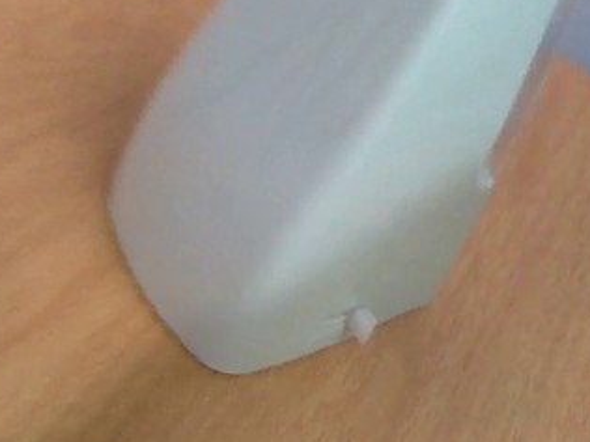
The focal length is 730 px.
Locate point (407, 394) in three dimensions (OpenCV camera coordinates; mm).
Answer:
(39, 60, 258)

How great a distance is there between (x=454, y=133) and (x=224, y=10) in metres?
0.074

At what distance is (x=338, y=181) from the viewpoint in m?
0.189

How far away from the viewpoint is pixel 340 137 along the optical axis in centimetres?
18.3

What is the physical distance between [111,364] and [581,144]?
316 mm

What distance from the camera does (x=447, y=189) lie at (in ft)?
0.733

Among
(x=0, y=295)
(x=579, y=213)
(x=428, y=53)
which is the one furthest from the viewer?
(x=579, y=213)

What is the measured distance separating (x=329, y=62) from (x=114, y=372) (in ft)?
0.372

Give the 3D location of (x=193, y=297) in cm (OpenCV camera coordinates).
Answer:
(-3.1, 2.3, 22.6)

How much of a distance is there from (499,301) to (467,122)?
0.129 meters

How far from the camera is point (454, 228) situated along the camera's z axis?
0.824ft

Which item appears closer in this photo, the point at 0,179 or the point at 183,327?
the point at 183,327

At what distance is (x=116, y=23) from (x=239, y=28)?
158 millimetres

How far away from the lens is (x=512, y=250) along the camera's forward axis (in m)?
0.335

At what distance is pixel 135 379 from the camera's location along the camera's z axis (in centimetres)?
22.3

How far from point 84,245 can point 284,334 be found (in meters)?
0.075

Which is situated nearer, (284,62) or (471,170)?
(284,62)

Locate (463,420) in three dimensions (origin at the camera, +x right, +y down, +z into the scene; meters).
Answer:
(0.059, 0.070, 0.260)

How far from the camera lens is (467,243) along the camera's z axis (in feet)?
1.069

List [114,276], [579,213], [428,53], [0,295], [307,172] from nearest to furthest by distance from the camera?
1. [428,53]
2. [307,172]
3. [0,295]
4. [114,276]
5. [579,213]

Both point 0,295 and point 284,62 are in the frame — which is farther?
point 0,295

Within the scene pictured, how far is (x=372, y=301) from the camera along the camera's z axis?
250 millimetres

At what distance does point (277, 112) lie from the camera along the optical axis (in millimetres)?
194
